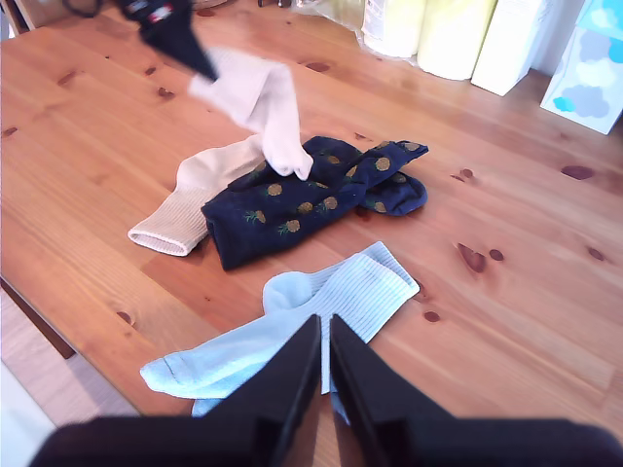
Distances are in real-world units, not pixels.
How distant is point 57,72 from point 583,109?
0.767 m

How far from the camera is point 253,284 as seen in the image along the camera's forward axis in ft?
1.398

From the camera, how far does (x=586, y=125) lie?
0.613 metres

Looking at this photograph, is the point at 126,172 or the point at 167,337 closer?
the point at 167,337

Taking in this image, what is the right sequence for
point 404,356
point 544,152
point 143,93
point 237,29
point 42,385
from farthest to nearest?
point 42,385, point 237,29, point 143,93, point 544,152, point 404,356

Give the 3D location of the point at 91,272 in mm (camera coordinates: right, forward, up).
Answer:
(-220, 432, -36)

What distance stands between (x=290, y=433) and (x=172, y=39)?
1.368ft

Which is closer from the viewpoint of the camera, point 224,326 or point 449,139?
point 224,326

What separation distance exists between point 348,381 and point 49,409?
1220mm

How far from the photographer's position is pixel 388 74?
69.8cm

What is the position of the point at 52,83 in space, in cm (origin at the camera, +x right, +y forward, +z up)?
(-39.5, 65.6, 22.7)

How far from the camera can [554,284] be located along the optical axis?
435mm

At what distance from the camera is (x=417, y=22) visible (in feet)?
2.255

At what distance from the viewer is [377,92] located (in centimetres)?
66.2

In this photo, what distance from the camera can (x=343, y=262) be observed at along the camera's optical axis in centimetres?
44.3

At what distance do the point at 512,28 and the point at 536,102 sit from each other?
0.381 ft

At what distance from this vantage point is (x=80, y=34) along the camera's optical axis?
761mm

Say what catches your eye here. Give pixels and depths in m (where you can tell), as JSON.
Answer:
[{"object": "dark navy fabric socks", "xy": [302, 198], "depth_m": 0.468}, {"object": "wooden table", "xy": [89, 136], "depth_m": 0.573}, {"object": "light blue ribbed cotton socks", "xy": [292, 326]}]
